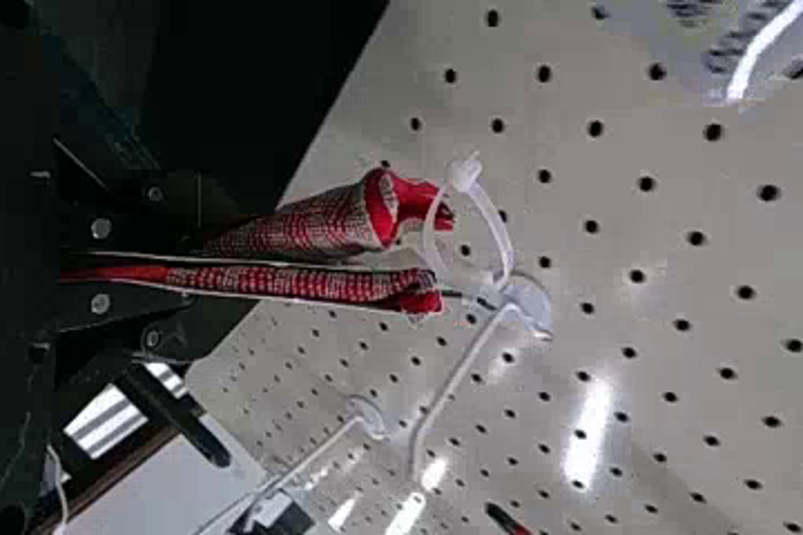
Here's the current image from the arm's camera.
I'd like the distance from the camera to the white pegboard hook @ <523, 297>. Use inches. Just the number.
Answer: 9.5
